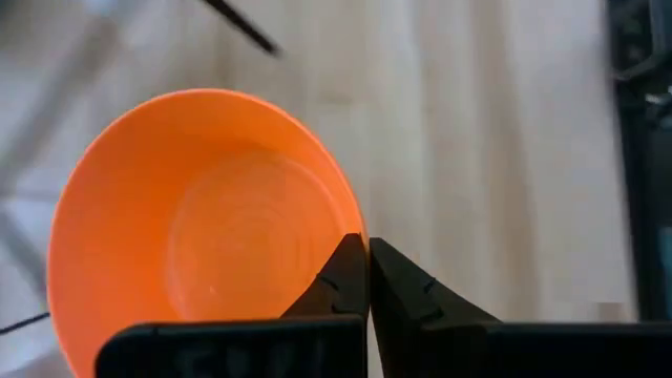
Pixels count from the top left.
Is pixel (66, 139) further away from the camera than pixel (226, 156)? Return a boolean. True
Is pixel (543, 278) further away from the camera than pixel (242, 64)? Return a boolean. False
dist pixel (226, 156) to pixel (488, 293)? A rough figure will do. Approximately 0.24m.
